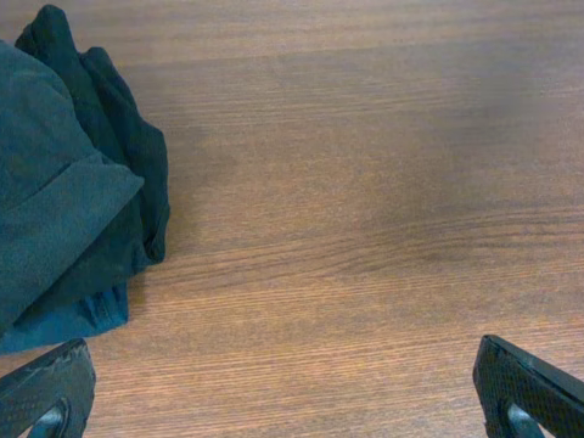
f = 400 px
Q: How far is the cloth near x=13, y=194 from the end effector fingertips?
1) 45.0 cm 2) 24.4 cm 3) 83.1 cm
A: 2)
